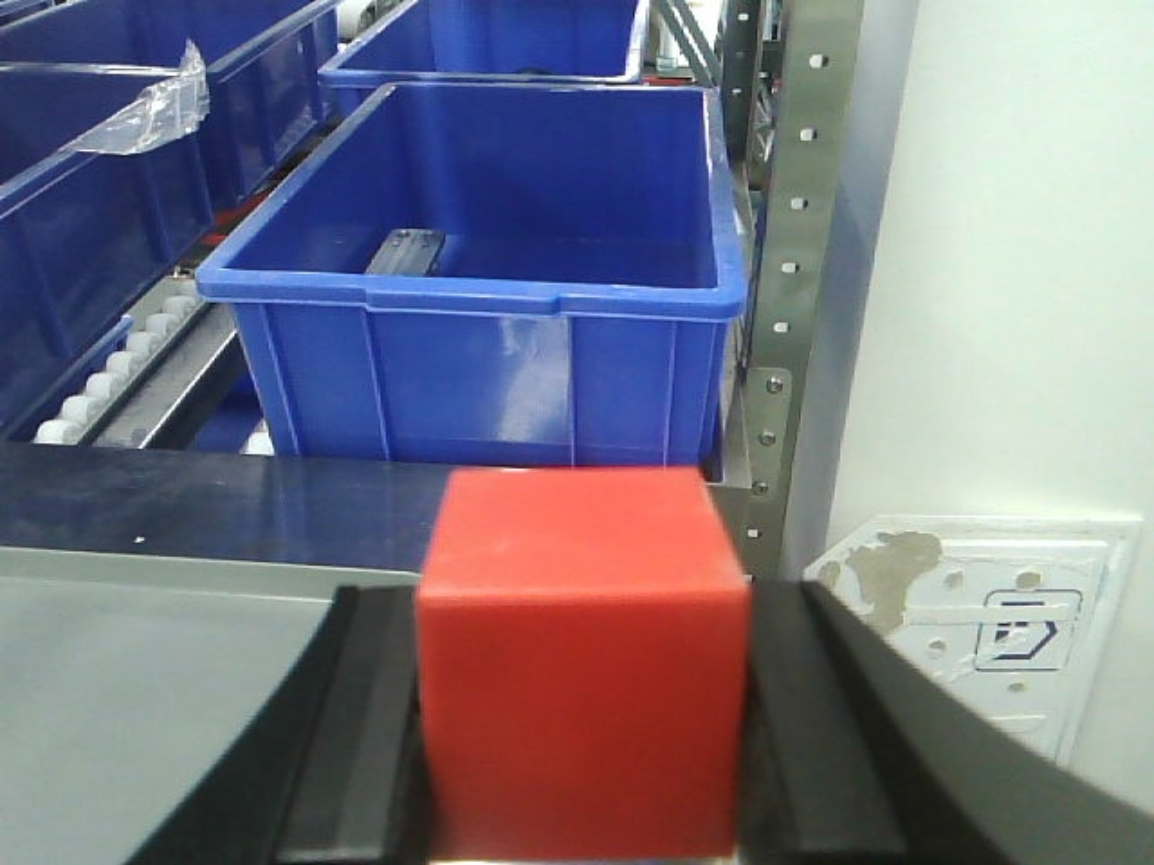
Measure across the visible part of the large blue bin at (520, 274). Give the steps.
Actual span ≈ 34.6 cm
Opposite edges: (201, 269), (743, 278)
Apparent span = √((743 - 201)² + (278 - 269)²) = 542 px
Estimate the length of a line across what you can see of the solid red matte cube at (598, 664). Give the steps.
Actual span ≈ 3.2 cm
Opposite edges: (421, 664), (745, 664)
Apparent span = 745 - 421 = 324 px
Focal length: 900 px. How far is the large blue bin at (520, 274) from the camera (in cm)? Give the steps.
Depth = focal length · actual span / apparent span = 900 · 34.6 / 542 = 57.5 cm
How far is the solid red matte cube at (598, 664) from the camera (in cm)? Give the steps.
Depth = focal length · actual span / apparent span = 900 · 3.2 / 324 = 8.9 cm
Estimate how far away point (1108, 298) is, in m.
0.755
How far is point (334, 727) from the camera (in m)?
0.085
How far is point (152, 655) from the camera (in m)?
0.452
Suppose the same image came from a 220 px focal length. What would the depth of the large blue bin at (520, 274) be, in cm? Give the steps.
Depth = focal length · actual span / apparent span = 220 · 34.6 / 542 = 14.0 cm
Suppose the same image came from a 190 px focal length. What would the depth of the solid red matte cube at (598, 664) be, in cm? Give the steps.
Depth = focal length · actual span / apparent span = 190 · 3.2 / 324 = 1.9 cm
